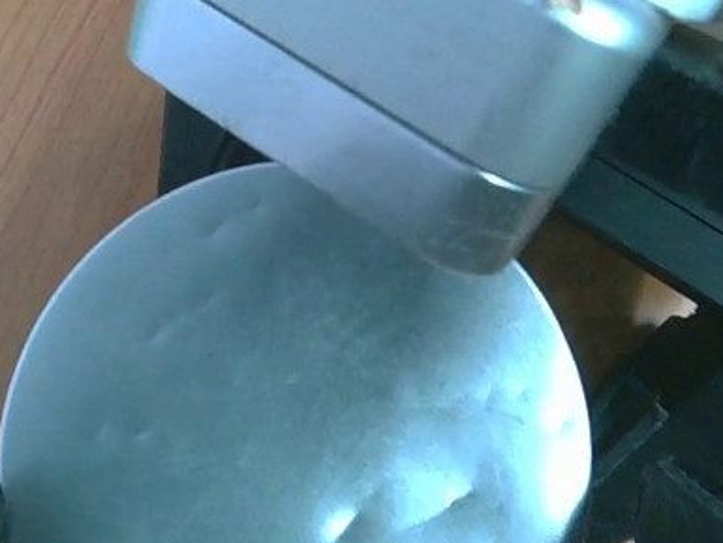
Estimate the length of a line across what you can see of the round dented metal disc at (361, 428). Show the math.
True span ≈ 8.7 cm
Opposite edges: (2, 428), (586, 428)
Span in the image = 586 - 2 = 584 px
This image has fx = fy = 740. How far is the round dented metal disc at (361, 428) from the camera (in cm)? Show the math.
Depth = focal length × true span / span in the image = 740 × 8.7 / 584 = 11.0 cm
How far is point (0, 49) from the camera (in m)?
0.20
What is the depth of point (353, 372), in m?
0.11
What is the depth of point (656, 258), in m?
0.11
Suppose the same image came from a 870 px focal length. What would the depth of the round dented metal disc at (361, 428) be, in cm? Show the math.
Depth = focal length × true span / span in the image = 870 × 8.7 / 584 = 13.0 cm
